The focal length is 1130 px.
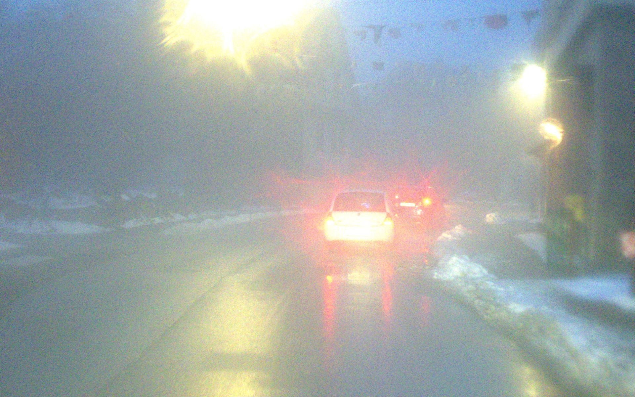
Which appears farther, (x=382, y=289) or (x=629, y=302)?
(x=382, y=289)

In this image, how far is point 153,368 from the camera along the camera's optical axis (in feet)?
29.7

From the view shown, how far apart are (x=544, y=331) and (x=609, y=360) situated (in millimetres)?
2161

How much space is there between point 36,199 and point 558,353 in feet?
71.8

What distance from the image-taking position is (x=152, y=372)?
8880mm

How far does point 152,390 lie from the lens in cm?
819

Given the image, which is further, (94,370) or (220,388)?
(94,370)

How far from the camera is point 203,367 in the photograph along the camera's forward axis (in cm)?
904

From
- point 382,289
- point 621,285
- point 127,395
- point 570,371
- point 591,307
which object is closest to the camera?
point 127,395

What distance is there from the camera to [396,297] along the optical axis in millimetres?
24267

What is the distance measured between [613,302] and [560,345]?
12.2 feet

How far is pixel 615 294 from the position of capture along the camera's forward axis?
624 inches

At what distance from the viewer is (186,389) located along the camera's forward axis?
8.05 meters

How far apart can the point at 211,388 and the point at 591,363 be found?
120 inches

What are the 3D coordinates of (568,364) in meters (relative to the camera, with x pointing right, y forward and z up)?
(2.14, 9.57, -1.42)

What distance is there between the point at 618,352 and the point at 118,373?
416cm

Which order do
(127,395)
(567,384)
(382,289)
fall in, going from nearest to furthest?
(127,395) → (567,384) → (382,289)

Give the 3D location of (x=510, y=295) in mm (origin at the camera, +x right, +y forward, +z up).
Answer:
(2543, 14734, -1301)

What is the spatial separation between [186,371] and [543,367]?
121 inches

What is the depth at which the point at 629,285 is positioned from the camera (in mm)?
16977

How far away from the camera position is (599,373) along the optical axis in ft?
28.5

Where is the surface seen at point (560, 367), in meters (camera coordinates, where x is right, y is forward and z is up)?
(2.06, 9.51, -1.44)
